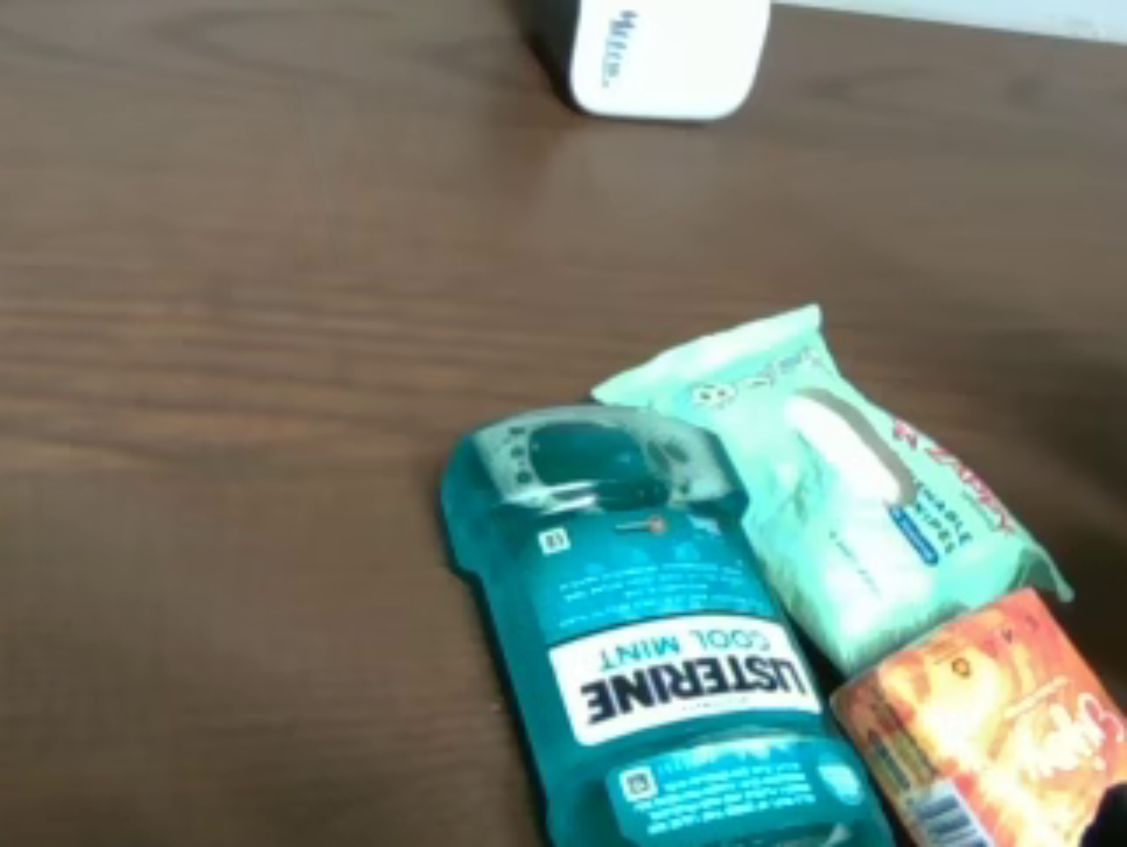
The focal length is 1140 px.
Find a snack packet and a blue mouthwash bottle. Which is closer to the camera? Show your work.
Snack packet: pixel (988, 729), depth ≈ 23.8 cm
Blue mouthwash bottle: pixel (715, 817), depth ≈ 21.2 cm
Comparison: 21.2 < 23.8
Closer to the camera: blue mouthwash bottle
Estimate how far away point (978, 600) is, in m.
0.280
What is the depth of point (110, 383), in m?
0.313
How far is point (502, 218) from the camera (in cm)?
41.7
